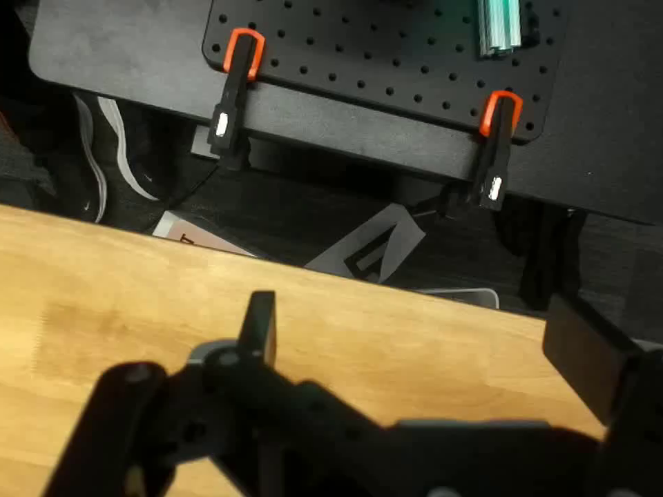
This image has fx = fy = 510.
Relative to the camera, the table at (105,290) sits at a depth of 45 cm.
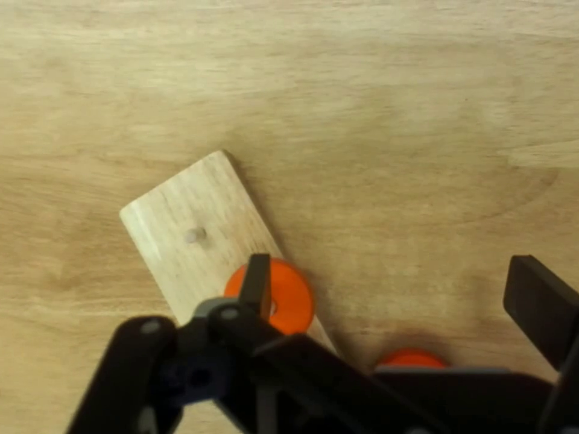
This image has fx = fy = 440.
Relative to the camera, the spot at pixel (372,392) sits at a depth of 8 cm.
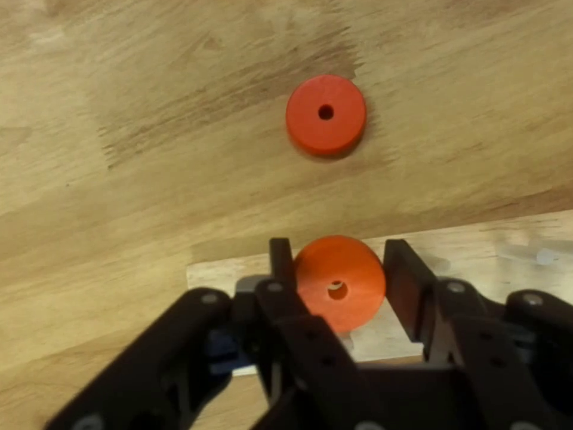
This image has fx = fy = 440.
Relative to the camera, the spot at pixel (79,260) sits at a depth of 22 cm.
